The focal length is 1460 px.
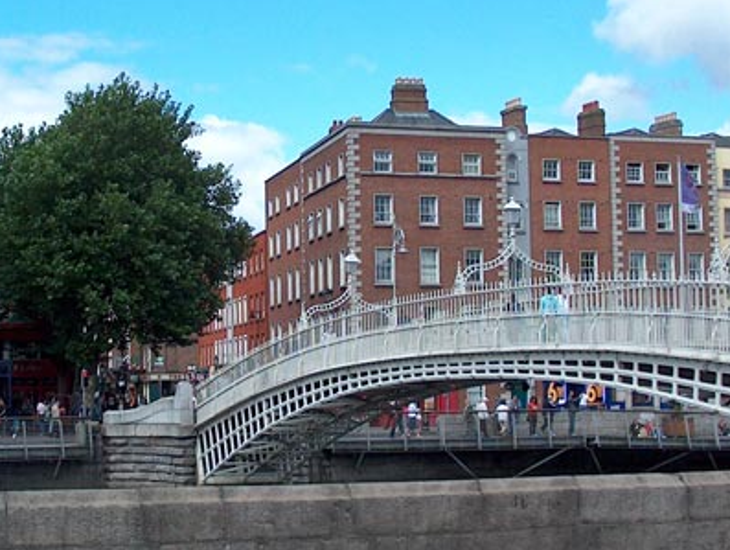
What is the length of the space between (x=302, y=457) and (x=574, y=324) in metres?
19.5

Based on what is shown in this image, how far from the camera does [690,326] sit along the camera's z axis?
25698mm

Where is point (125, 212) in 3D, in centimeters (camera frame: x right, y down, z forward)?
(-935, -245, 5663)

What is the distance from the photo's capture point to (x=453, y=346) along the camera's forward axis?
33116 mm

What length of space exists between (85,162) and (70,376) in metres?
13.7

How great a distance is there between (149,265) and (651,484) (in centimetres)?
4558

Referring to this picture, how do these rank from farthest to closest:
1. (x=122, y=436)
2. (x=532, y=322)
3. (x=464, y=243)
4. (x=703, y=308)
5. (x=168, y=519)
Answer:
(x=464, y=243)
(x=122, y=436)
(x=532, y=322)
(x=703, y=308)
(x=168, y=519)

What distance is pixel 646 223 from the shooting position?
7585 centimetres

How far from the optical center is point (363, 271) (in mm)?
71277

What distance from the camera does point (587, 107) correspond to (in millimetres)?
76585

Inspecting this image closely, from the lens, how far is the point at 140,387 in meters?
72.6

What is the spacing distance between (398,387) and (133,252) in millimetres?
21984

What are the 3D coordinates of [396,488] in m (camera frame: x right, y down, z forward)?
(0.27, 1.84, 12.53)

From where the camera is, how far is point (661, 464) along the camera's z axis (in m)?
55.1

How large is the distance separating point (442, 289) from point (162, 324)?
16.3 metres

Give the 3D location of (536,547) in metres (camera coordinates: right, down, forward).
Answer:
(1.48, 2.37, 12.70)

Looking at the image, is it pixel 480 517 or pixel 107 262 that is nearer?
pixel 480 517

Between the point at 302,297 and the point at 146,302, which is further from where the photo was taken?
the point at 302,297

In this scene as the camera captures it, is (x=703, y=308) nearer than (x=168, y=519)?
No

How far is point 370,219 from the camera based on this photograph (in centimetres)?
7168

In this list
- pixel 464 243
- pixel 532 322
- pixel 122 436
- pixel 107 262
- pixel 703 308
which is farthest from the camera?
pixel 464 243

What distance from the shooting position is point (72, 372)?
67762 mm

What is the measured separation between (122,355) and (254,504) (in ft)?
212
